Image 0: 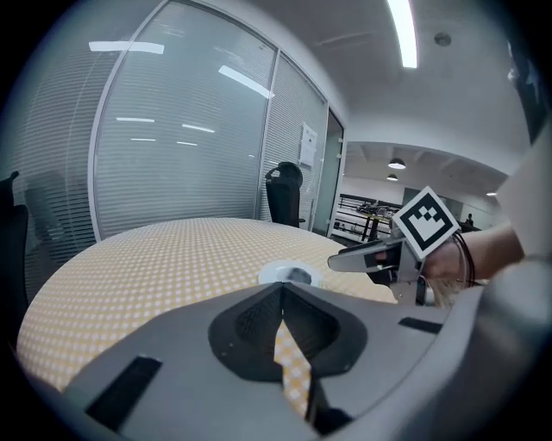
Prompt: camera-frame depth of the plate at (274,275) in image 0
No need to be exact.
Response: 11 in

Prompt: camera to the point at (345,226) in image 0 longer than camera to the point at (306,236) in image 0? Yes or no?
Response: yes

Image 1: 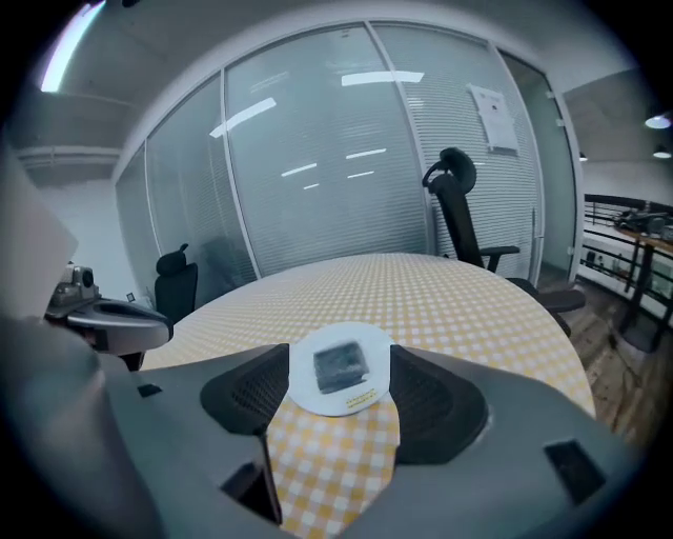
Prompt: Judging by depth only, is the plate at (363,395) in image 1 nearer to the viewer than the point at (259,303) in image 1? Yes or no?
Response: yes

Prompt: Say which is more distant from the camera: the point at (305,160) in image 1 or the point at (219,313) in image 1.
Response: the point at (305,160) in image 1

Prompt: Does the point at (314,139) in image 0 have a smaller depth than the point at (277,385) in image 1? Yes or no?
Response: no

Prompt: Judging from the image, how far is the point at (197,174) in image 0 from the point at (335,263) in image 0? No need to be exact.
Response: 33 in

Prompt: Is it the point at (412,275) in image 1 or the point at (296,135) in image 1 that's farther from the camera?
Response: the point at (296,135) in image 1

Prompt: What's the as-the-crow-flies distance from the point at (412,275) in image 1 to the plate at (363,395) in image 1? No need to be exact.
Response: 13 in

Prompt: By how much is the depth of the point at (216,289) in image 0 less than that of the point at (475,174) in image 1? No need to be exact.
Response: 4 in

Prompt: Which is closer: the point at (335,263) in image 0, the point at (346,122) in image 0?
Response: the point at (335,263) in image 0

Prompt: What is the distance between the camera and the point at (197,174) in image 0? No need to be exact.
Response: 27 in

